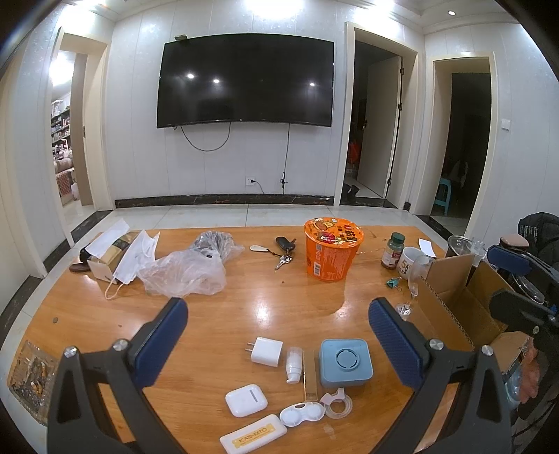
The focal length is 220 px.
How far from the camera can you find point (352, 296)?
0.440 metres

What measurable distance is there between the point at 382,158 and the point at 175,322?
3052mm

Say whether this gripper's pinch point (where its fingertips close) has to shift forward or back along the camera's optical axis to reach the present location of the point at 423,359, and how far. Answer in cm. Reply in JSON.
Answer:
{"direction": "back", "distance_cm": 7.4}

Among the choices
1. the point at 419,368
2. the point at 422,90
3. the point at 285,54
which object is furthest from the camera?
the point at 422,90

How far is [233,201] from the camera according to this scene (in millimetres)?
2098

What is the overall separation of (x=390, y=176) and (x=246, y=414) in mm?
2881

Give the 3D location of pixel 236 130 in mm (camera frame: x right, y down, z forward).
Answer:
(-382, -961, 1740)

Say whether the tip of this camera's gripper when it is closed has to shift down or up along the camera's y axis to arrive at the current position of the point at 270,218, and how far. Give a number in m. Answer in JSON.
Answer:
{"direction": "up", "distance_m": 0.196}

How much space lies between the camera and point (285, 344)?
33.4cm

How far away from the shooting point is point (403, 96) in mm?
1874

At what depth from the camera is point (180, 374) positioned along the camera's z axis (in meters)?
0.260

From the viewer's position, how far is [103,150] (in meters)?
1.583

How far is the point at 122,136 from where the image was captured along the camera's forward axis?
5.186 ft

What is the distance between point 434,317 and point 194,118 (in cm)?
200.9

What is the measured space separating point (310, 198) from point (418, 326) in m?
1.972

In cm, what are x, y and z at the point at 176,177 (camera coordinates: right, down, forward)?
(-101.6, -58.4, 191.2)

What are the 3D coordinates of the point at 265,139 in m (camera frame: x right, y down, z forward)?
(-0.125, -0.885, 1.813)

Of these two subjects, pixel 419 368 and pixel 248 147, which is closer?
pixel 419 368

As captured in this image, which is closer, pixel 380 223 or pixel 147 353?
pixel 147 353

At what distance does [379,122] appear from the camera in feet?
7.982

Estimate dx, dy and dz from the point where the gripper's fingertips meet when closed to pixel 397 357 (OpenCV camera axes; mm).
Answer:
(53, 19, -58)

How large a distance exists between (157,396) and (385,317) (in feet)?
1.100

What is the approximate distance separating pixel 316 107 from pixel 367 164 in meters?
1.652

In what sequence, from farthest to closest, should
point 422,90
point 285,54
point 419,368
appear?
1. point 422,90
2. point 285,54
3. point 419,368

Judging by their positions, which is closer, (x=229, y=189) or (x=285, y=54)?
(x=285, y=54)

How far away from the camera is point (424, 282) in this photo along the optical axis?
0.224 meters

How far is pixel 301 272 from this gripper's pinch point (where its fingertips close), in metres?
0.389
